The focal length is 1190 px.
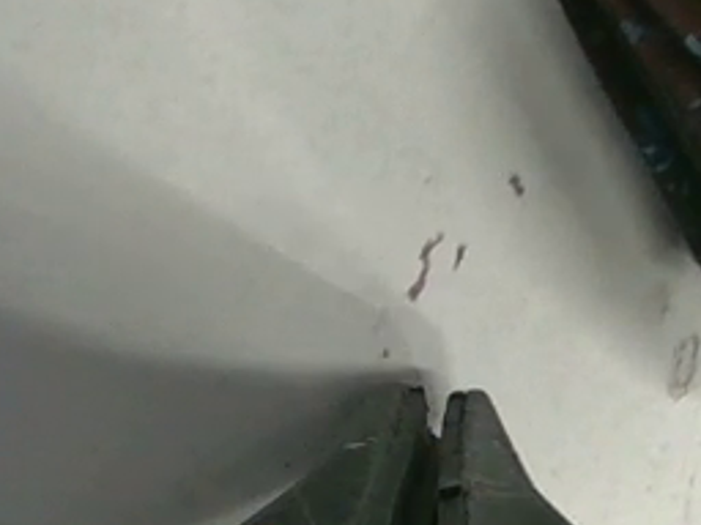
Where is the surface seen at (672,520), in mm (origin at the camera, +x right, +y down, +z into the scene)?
(57, 45, 202)

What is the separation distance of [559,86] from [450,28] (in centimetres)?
2.0

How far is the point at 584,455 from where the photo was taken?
179 millimetres

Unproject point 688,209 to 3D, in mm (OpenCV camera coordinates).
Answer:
(44, -7, 150)

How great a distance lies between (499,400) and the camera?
0.16 metres

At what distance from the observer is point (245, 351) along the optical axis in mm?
135

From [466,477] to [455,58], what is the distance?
0.167ft

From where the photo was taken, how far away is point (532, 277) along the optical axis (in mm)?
157

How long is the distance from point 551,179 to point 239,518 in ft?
0.19

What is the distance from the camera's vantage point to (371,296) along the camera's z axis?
0.14m

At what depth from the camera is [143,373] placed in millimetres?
128

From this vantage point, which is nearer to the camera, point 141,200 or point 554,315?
point 141,200

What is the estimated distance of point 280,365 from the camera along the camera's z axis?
5.44 inches

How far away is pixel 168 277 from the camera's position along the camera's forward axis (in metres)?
0.12

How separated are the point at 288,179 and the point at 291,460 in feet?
0.12

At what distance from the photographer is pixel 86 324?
12.2 cm

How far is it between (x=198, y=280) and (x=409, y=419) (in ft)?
0.09

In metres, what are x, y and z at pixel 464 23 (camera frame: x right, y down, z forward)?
(0.013, -0.027, 0.134)

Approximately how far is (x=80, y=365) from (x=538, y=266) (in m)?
0.06
